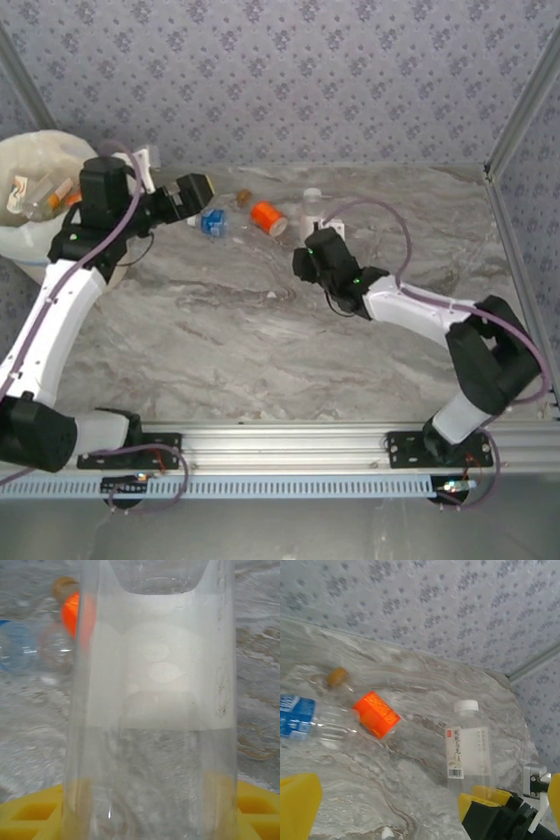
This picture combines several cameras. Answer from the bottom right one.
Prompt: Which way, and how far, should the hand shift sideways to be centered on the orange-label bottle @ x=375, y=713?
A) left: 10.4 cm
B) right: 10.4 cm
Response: A

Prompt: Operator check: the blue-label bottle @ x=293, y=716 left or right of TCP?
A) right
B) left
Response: B

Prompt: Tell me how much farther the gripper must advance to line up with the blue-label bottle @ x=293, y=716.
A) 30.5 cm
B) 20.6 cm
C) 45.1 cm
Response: B

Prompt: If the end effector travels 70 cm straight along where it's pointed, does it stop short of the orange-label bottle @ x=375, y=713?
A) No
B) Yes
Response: A

